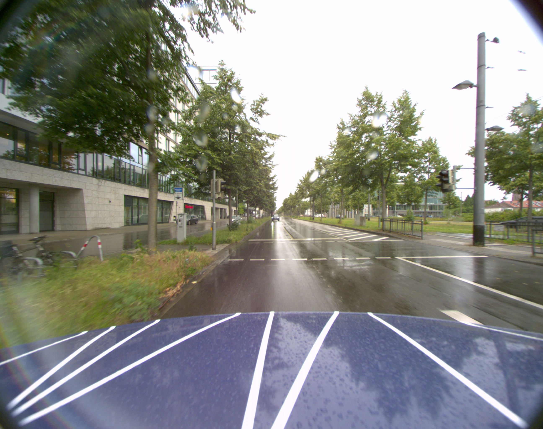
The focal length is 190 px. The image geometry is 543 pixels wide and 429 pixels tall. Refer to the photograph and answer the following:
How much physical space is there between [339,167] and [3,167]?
22.3 meters

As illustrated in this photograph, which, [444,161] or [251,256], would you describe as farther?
[444,161]

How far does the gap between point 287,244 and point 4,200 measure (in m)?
19.9

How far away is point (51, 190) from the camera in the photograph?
1583cm

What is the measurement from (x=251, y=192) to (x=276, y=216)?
2595 centimetres

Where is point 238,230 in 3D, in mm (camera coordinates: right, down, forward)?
(-2681, 1079, 15068)

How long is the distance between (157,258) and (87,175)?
18.3 meters

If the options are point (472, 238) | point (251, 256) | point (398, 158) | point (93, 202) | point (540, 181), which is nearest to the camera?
point (251, 256)

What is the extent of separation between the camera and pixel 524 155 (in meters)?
15.8

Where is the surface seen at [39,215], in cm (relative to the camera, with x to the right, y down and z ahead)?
(-1702, -5, 1391)

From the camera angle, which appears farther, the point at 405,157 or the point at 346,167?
the point at 346,167

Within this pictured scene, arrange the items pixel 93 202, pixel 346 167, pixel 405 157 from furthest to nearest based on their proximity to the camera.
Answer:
1. pixel 93 202
2. pixel 346 167
3. pixel 405 157

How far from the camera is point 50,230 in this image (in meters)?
16.7

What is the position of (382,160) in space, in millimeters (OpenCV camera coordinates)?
(8026, -4085, 13983)

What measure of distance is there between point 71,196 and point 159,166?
1795 centimetres

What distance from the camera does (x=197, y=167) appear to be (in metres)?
5.50

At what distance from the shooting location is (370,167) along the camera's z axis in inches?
518

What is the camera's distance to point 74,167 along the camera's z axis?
690 inches

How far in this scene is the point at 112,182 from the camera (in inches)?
763

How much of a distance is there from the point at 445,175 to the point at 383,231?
5.47m

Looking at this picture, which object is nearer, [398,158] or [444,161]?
[398,158]

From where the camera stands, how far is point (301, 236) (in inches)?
464

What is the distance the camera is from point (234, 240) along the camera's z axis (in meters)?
10.8
